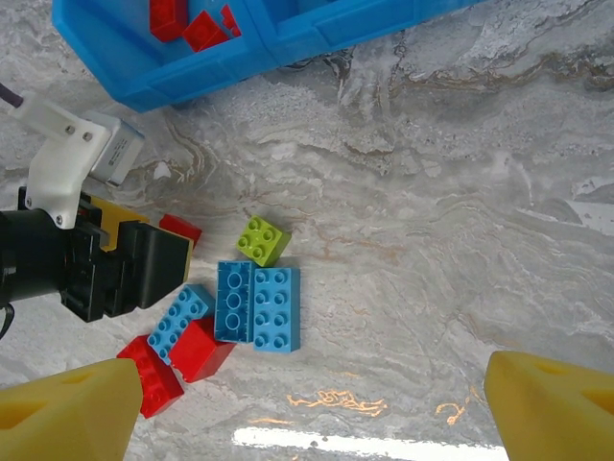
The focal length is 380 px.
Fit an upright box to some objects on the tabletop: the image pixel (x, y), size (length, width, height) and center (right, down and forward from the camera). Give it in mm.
1. blue toy brick: [276, 327], [61, 34, 23], [-22, 62, 294] mm
2. blue toy brick: [234, 307], [64, 31, 22], [-57, 59, 309] mm
3. green toy brick: [260, 241], [33, 32, 24], [-35, 9, 307] mm

